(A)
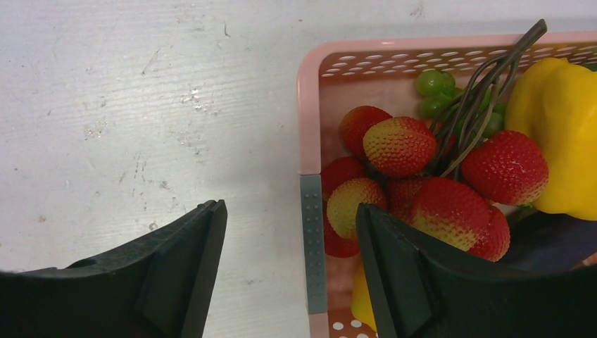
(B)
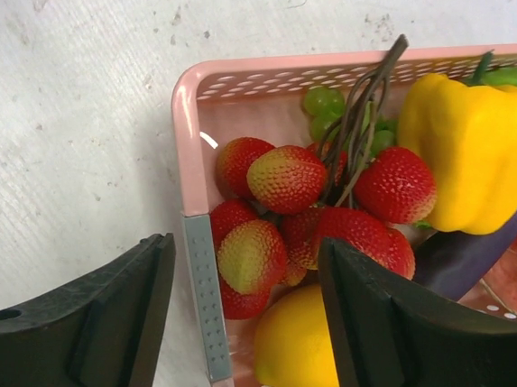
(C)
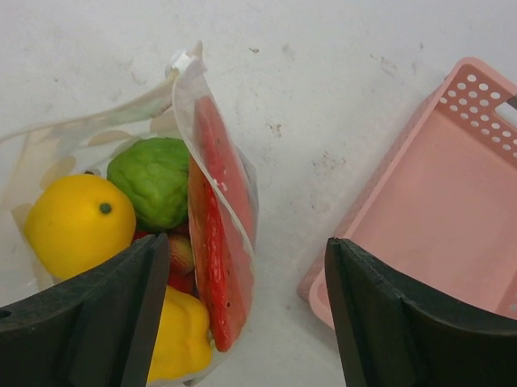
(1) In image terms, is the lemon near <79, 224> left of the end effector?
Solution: yes
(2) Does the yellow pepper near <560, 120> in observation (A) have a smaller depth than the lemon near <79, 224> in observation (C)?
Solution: yes
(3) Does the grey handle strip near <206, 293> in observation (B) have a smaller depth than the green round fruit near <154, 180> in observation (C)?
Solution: yes
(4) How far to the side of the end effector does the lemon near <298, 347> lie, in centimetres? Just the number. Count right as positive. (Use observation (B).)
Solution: 2.8
